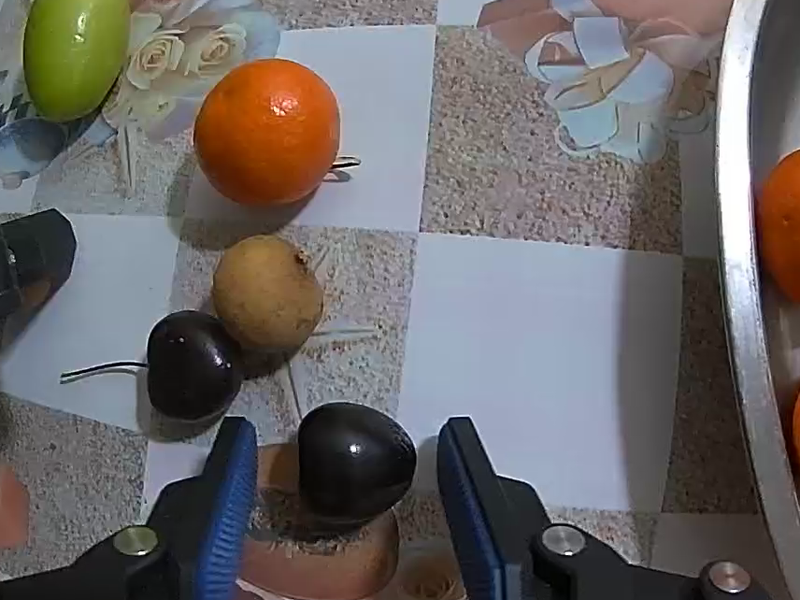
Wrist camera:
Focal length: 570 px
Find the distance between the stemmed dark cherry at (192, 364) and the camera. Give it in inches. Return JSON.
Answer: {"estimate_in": 5.1}
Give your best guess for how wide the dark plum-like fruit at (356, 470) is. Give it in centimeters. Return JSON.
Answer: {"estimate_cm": 2.5}
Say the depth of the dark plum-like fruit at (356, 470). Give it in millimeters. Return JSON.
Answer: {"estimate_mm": 114}
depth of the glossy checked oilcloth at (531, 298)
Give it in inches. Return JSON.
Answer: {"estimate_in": 5.1}
